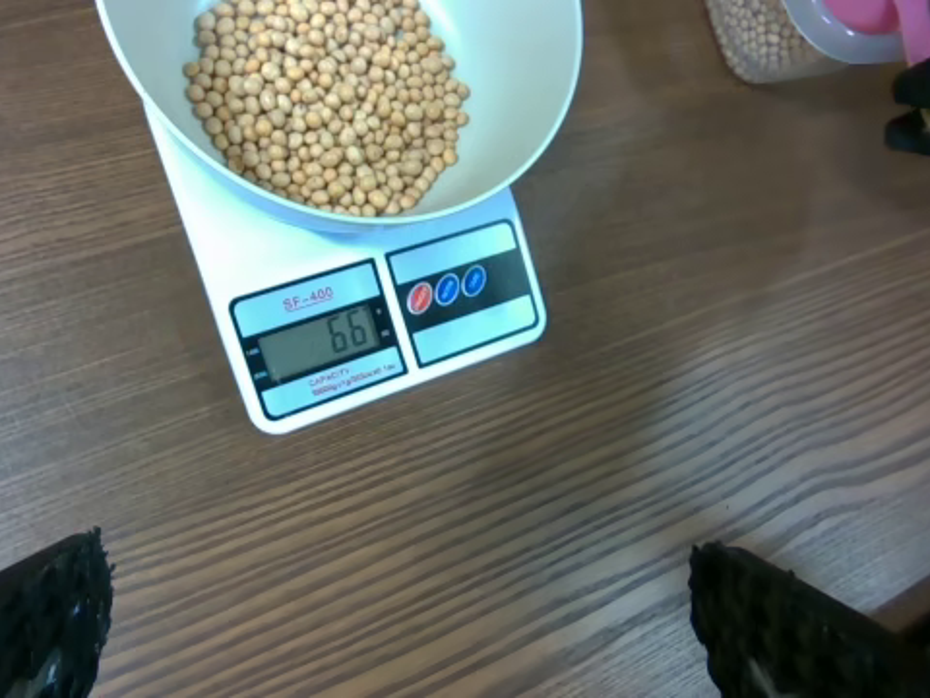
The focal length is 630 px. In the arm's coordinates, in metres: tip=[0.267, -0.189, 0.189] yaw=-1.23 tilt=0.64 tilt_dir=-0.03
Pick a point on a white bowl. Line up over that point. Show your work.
White bowl: at (512, 37)
Where the gripper would land: (297, 478)
Offset right in the image ~ 0.076 m
Offset up in the image ~ 0.188 m
Image right, in the arm's axes = (cos(yaw), sin(yaw)) = (cos(-1.23), sin(-1.23)) = (0.334, -0.942)
Image up, in the arm's axes = (-sin(yaw), cos(yaw)) = (0.942, 0.334)
Move = offset right * image right + offset up * image up = 0.076 * (0.334, -0.942) + 0.188 * (0.942, 0.334) = (0.202, -0.009) m
Target = tip + move = (0.267, -0.189) + (0.202, -0.009) = (0.469, -0.198) m
Length of the move = sqrt(0.202**2 + (-0.009)**2) = 0.202 m
Already lined up (within 0.02 m)? 0.202 >= 0.02, so no
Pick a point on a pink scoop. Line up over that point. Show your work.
Pink scoop: at (921, 35)
Where the gripper would land: (297, 478)
Offset right in the image ~ 0.297 m
Offset up in the image ~ 0.226 m
Image right, in the arm's axes = (cos(yaw), sin(yaw)) = (cos(-1.23), sin(-1.23)) = (0.334, -0.942)
Image up, in the arm's axes = (-sin(yaw), cos(yaw)) = (0.942, 0.334)
Move = offset right * image right + offset up * image up = 0.297 * (0.334, -0.942) + 0.226 * (0.942, 0.334) = (0.312, -0.204) m
Target = tip + move = (0.267, -0.189) + (0.312, -0.204) = (0.579, -0.393) m
Length of the move = sqrt(0.312**2 + (-0.204)**2) = 0.373 m
Already lined up (within 0.02 m)? 0.373 >= 0.02, so no
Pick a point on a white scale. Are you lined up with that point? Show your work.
White scale: at (357, 313)
Where the gripper would land: (297, 478)
Offset right in the image ~ 0.022 m
Offset up in the image ~ 0.075 m
Image right, in the arm's axes = (cos(yaw), sin(yaw)) = (cos(-1.23), sin(-1.23)) = (0.334, -0.942)
Image up, in the arm's axes = (-sin(yaw), cos(yaw)) = (0.942, 0.334)
Move = offset right * image right + offset up * image up = 0.022 * (0.334, -0.942) + 0.075 * (0.942, 0.334) = (0.078, 0.004) m
Target = tip + move = (0.267, -0.189) + (0.078, 0.004) = (0.345, -0.185) m
Length of the move = sqrt(0.078**2 + 0.004**2) = 0.078 m
Lined up (within 0.02 m)? 0.078 >= 0.02, so no
